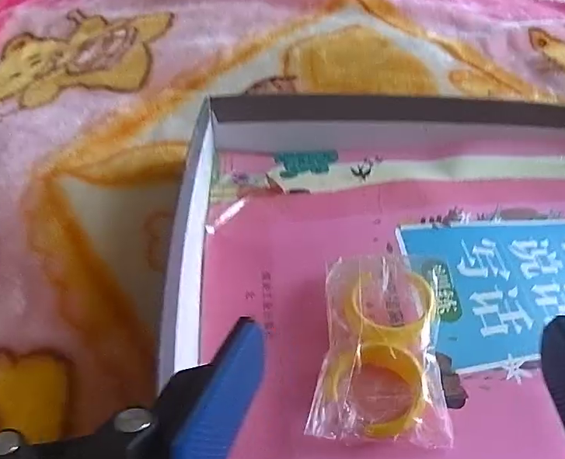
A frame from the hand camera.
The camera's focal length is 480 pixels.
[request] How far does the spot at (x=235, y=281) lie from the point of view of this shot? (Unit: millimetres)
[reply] around 214 mm
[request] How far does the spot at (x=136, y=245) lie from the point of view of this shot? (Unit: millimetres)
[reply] around 232 mm
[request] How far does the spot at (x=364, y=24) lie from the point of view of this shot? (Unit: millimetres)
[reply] around 437 mm
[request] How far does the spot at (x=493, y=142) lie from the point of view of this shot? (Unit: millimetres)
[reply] around 281 mm
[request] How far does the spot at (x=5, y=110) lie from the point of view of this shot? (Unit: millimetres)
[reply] around 335 mm
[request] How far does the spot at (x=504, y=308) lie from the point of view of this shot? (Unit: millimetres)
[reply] around 195 mm
